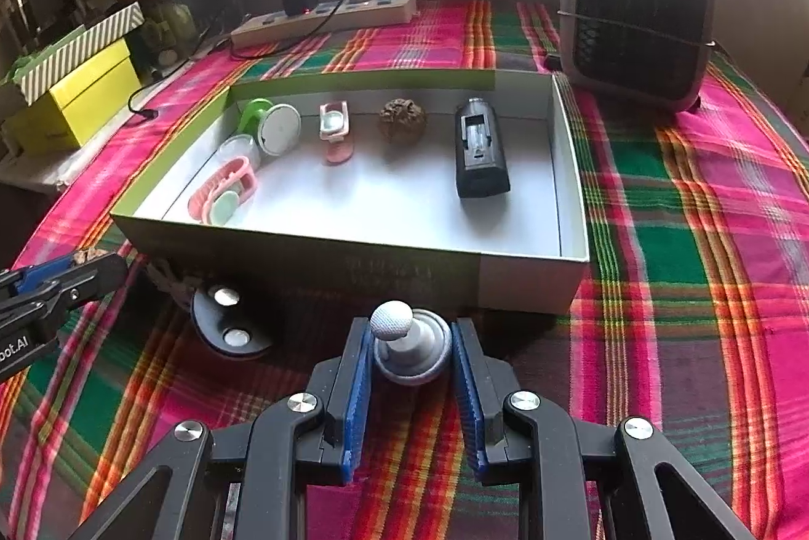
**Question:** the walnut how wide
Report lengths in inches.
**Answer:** 1.1

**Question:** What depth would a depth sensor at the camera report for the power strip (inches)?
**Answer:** 15.6

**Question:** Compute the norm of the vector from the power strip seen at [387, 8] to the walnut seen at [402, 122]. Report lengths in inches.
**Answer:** 10.8

